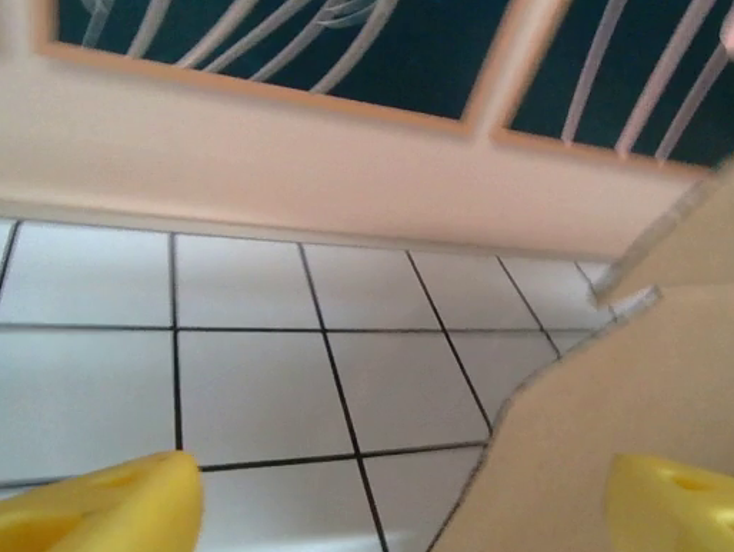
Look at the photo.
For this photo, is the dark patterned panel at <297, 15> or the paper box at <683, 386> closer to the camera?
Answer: paper box
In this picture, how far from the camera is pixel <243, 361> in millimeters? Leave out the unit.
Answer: 362
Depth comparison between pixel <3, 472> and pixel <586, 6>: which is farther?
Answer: pixel <586, 6>
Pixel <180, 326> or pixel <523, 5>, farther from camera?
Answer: pixel <523, 5>
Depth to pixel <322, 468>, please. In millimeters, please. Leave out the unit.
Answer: 321
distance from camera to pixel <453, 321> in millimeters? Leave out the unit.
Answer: 455
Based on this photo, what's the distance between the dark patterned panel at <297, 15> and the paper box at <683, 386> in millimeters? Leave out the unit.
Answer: 337
